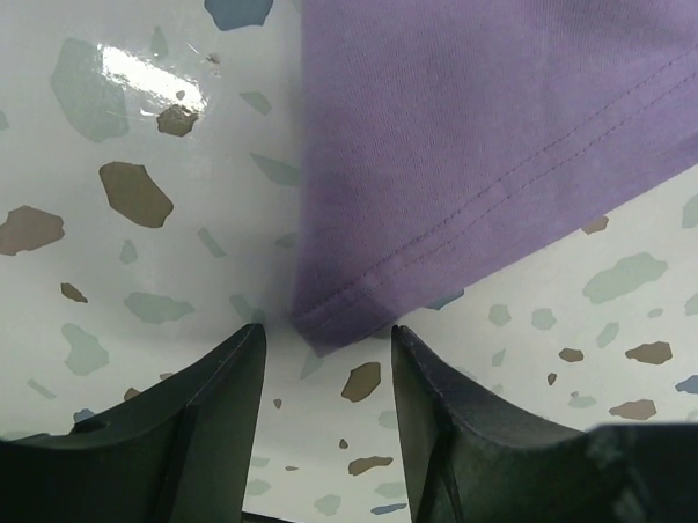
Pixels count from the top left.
- How do the point at (59, 8) and the point at (408, 286) compare, which is closer to the camera?
Options: the point at (408, 286) | the point at (59, 8)
- the point at (59, 8)
- What's the camera's distance to the point at (280, 288)?
Options: 0.291 metres | 0.069 metres | 0.142 metres
- 0.142 metres
- Depth reading at the point at (683, 500)?
Options: 0.030 metres | 0.065 metres | 0.095 metres | 0.044 metres
- 0.030 metres
